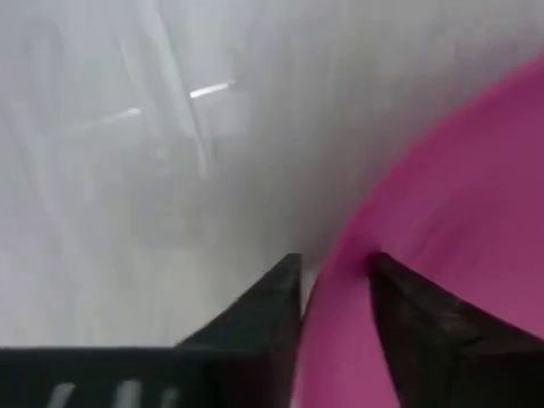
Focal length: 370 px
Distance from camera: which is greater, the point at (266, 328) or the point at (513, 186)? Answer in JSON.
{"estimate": "point at (513, 186)"}
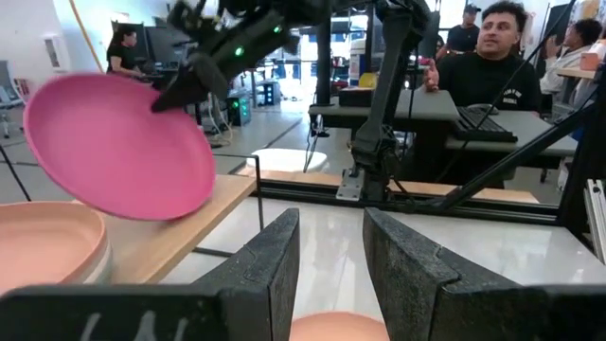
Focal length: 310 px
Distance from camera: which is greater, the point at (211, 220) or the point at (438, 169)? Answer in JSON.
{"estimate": "point at (438, 169)"}
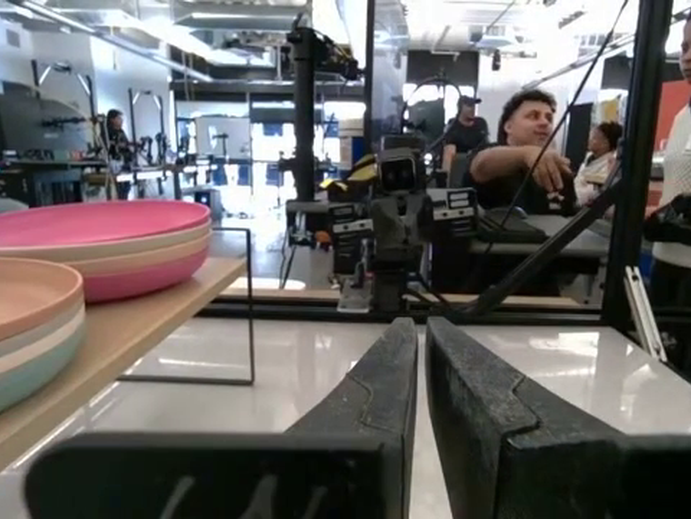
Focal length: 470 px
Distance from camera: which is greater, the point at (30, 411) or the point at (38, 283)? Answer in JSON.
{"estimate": "point at (38, 283)"}
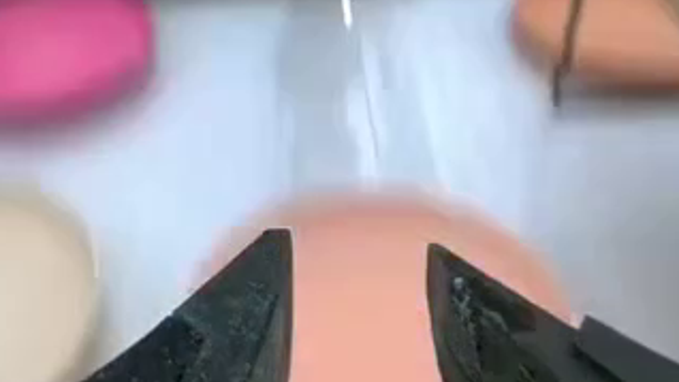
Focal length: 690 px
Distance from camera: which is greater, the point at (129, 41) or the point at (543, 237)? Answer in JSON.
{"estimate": "point at (129, 41)"}
